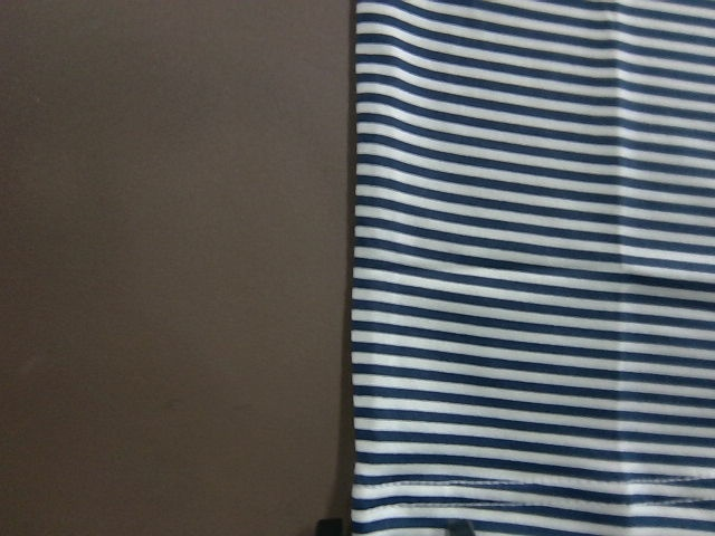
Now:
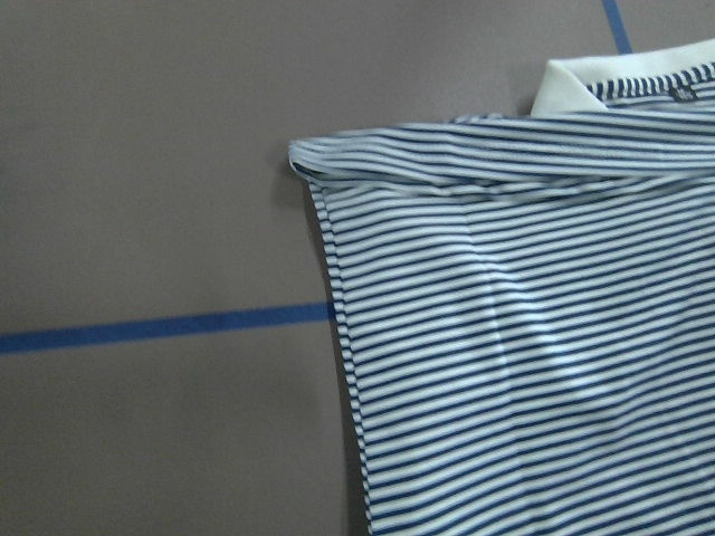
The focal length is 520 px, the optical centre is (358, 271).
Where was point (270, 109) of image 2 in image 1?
out of view
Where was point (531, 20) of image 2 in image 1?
out of view
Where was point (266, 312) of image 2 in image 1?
out of view
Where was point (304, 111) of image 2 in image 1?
out of view
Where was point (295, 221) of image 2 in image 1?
out of view
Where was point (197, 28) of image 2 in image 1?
out of view
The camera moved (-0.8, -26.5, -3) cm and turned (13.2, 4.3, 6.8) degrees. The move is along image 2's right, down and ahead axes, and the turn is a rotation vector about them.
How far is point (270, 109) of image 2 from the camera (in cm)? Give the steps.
Match in image 1: out of view, so can't triangulate
Depth: about 29.3 cm
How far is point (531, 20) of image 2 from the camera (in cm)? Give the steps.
Match in image 1: out of view, so can't triangulate
Depth: about 32.9 cm
